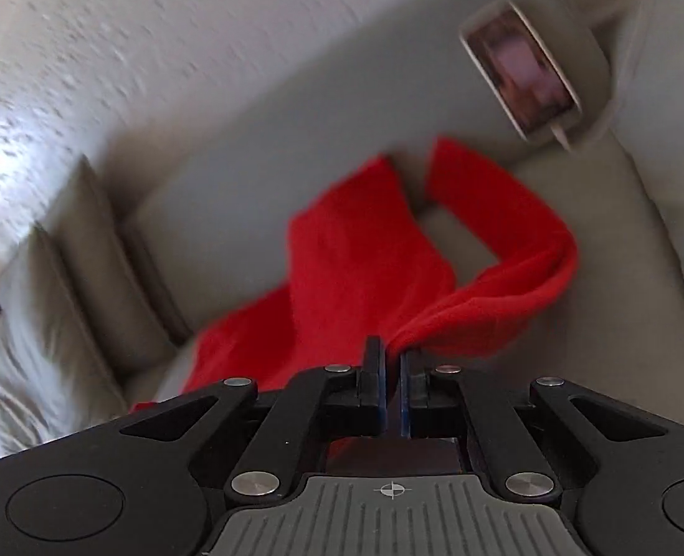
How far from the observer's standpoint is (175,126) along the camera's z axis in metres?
0.837

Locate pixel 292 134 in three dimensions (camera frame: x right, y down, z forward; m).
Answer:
(-0.076, -0.209, 0.659)

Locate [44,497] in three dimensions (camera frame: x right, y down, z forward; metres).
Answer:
(-0.043, 0.032, 0.051)

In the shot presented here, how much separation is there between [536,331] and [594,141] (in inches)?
10.07

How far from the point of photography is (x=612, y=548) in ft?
0.134

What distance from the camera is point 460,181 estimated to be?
1.747ft

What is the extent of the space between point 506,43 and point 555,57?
0.203ft

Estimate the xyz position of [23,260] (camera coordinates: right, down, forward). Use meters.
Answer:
(-0.722, -0.024, 0.863)

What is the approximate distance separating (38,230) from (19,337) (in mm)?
294

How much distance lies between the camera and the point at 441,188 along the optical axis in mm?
564

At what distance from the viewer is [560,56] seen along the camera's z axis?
450mm

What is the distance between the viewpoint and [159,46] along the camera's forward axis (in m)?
0.724

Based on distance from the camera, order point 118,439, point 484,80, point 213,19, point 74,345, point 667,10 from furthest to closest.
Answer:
point 74,345 → point 213,19 → point 484,80 → point 667,10 → point 118,439

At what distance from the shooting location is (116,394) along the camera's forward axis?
2.783 ft

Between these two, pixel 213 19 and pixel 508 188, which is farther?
pixel 213 19

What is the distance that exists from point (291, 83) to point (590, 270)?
1.623 ft

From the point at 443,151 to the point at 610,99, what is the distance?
0.720 feet

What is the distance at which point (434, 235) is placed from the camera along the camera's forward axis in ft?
1.771

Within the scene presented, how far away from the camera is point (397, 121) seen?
57.8 cm

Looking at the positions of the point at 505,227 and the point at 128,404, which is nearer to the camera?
the point at 505,227

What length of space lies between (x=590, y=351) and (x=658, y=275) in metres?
0.085

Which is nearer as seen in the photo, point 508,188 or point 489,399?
point 489,399

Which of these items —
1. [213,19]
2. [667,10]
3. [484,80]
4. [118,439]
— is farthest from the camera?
[213,19]
